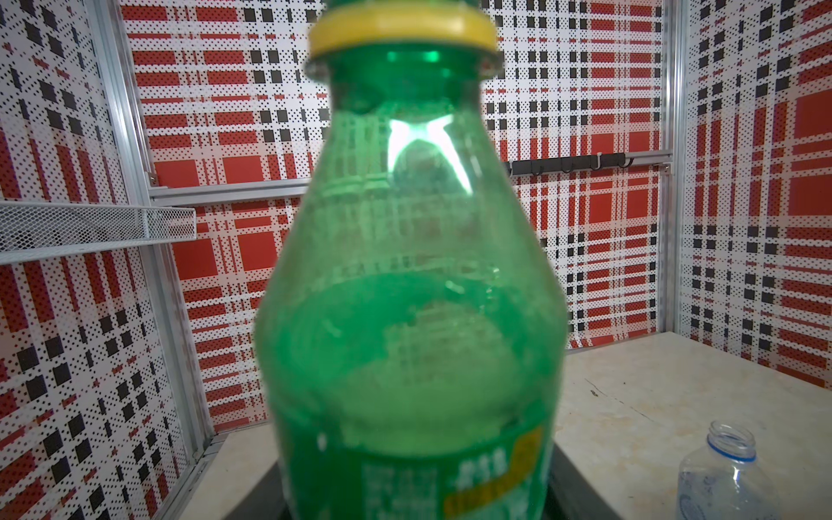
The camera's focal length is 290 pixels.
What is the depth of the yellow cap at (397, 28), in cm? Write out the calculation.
Actual size: about 3.6 cm
Edges: (310, 31), (493, 25)
Size in the image = sqrt((493 - 310)^2 + (31 - 25)^2) = 183 px
Distance from the camera = focal length * actual size / size in the image = 290 * 3.6 / 183 = 5.7 cm
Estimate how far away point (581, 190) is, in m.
0.75
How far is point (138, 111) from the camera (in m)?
0.51
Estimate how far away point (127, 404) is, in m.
0.46
